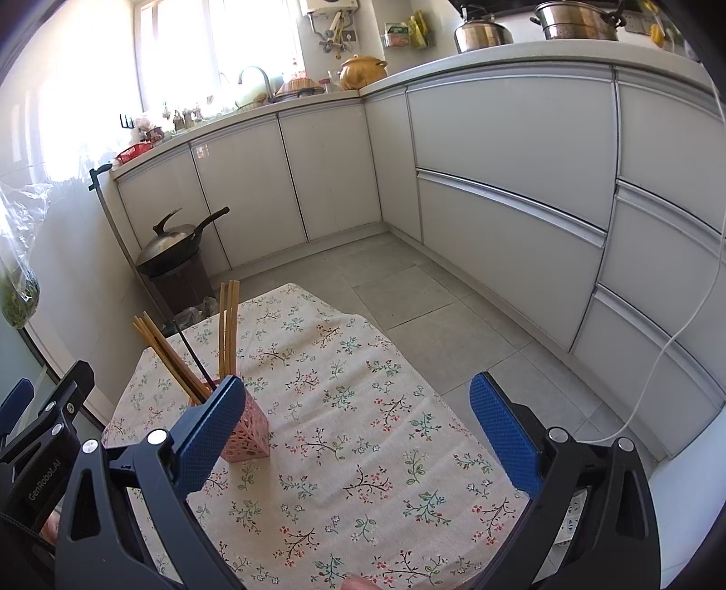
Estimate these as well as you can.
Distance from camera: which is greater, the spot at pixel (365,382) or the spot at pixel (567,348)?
The spot at pixel (567,348)

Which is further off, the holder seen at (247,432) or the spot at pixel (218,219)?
The spot at pixel (218,219)

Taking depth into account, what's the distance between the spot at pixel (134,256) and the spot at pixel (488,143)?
138.6 centimeters

